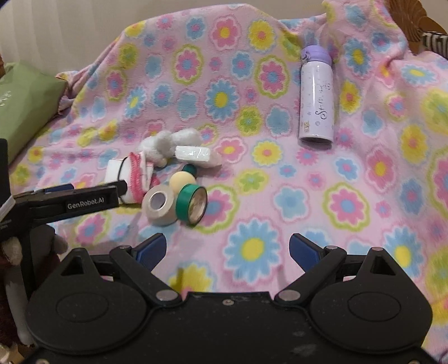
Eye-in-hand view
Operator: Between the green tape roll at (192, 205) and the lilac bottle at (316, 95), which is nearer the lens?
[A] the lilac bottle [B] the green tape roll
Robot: [B] the green tape roll
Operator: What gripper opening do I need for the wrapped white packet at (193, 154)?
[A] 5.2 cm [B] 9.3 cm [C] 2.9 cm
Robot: [C] 2.9 cm
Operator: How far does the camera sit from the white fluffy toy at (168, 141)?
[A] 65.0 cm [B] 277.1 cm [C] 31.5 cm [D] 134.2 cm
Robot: [C] 31.5 cm
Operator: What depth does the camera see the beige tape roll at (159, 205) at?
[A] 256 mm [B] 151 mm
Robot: [A] 256 mm
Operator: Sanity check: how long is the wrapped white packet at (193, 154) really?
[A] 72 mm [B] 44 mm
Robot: [A] 72 mm
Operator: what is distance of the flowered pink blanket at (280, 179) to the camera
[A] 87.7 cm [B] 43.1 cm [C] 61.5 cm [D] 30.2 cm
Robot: [D] 30.2 cm
